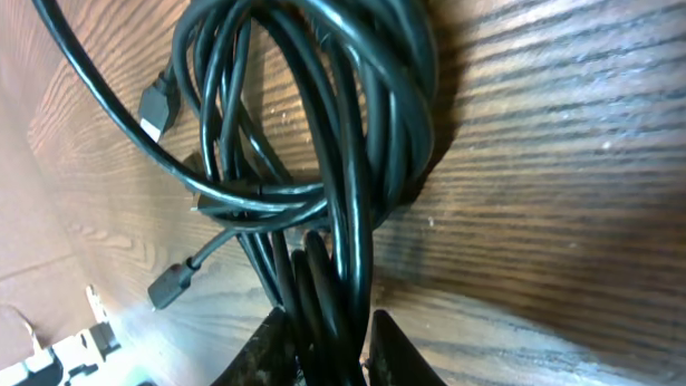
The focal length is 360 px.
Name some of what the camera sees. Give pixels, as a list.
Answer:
- cables (341, 162)

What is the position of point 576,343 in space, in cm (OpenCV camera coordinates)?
(5.3, 3.4, 8.3)

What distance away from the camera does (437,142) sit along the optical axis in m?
0.09

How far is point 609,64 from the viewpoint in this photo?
62 millimetres

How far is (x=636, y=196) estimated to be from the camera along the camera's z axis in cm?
6.6

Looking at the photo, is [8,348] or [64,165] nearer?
[64,165]

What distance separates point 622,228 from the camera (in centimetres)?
6.9

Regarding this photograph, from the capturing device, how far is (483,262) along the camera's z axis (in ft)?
0.30

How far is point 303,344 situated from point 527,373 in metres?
0.06

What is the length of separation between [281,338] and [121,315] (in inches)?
23.11

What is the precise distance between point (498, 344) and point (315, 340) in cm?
5.1

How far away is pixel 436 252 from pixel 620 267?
4.1 centimetres

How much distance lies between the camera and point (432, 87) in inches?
3.00

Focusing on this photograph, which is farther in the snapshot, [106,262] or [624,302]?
[106,262]

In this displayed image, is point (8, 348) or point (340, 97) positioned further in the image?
point (8, 348)

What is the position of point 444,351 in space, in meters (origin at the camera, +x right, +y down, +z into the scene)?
(0.031, 0.049, 0.112)

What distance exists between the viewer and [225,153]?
126mm

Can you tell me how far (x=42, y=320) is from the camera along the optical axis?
644 mm
